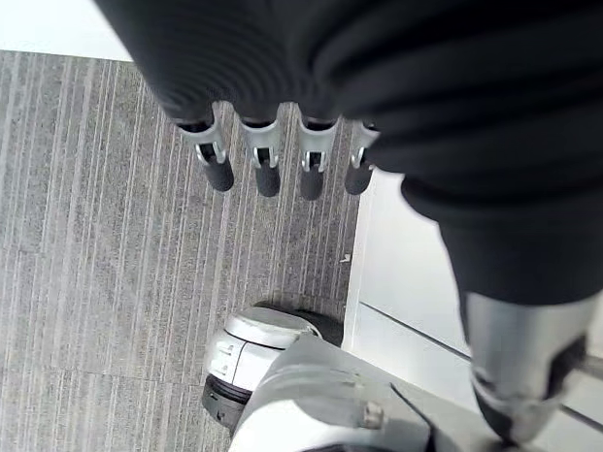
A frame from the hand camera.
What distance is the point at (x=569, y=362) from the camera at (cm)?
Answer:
6.7 cm.
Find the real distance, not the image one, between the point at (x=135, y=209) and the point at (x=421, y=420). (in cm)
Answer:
69.3 cm.
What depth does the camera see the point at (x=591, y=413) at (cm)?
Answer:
14.7 cm.
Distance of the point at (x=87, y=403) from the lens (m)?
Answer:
0.636 m.
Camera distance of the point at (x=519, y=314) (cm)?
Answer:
6.5 cm.
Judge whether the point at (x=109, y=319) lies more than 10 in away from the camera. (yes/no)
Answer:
Yes.
